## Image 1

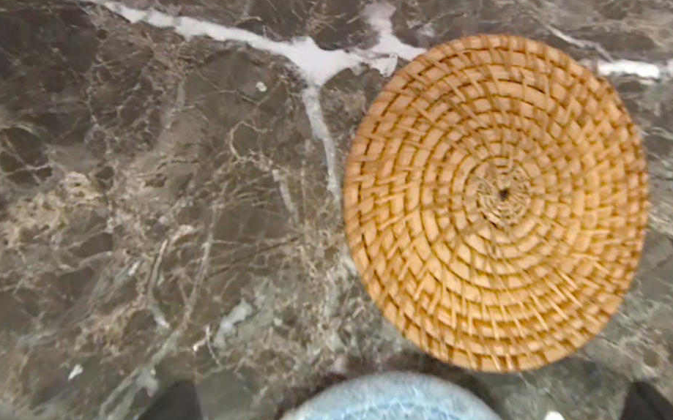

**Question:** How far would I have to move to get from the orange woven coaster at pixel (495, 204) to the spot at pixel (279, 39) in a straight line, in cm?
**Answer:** 9.0 cm

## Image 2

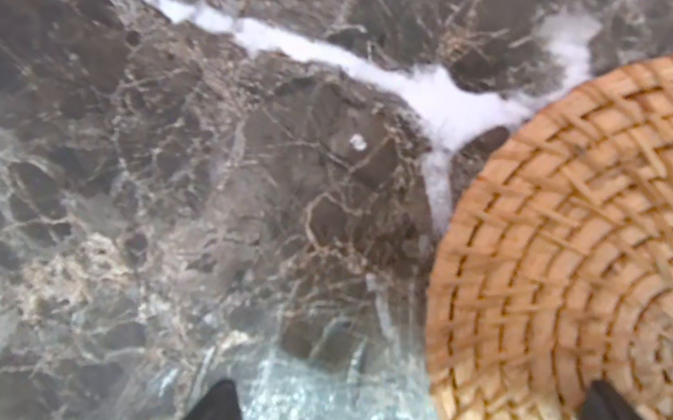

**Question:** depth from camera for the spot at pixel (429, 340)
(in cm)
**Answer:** 10.4 cm

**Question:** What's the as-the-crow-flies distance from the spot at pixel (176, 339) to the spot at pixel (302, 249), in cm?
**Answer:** 3.7 cm

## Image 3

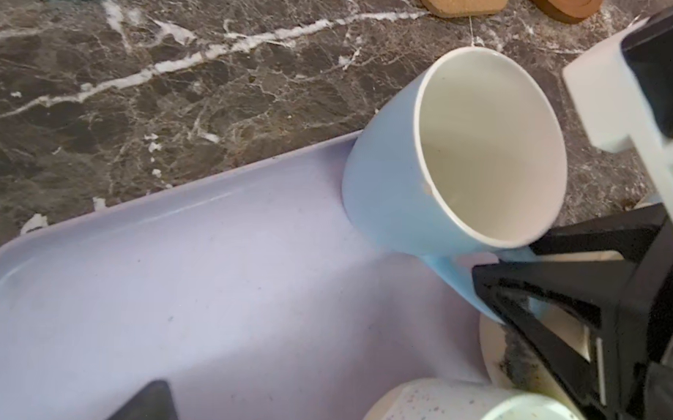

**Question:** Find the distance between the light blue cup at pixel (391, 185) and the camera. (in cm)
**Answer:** 21.5 cm

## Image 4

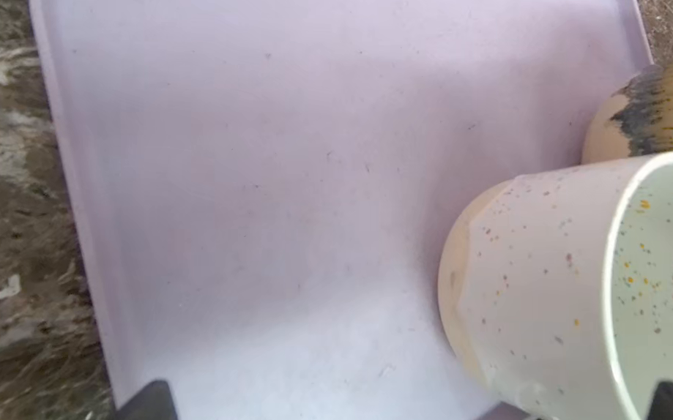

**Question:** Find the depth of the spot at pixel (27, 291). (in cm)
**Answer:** 16.8 cm

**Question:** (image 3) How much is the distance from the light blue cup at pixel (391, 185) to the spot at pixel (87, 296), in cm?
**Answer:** 13.5 cm

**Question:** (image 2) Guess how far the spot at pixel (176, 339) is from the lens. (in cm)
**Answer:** 12.5 cm

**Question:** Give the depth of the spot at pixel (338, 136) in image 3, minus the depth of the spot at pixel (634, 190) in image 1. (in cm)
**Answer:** 13.5 cm

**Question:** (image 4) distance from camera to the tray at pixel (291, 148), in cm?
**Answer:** 19.6 cm

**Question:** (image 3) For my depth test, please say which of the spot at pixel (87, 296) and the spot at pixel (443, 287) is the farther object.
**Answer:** The spot at pixel (443, 287)

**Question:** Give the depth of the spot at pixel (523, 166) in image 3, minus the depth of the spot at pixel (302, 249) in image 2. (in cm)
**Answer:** 11.9 cm

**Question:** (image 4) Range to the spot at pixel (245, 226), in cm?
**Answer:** 18.9 cm

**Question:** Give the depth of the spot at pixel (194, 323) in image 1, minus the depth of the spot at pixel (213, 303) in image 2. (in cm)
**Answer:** 5.6 cm

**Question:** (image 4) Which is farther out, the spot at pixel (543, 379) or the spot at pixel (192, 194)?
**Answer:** The spot at pixel (192, 194)

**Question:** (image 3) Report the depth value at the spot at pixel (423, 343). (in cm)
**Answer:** 29.2 cm

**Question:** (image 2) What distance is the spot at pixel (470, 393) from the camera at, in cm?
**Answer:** 10.3 cm

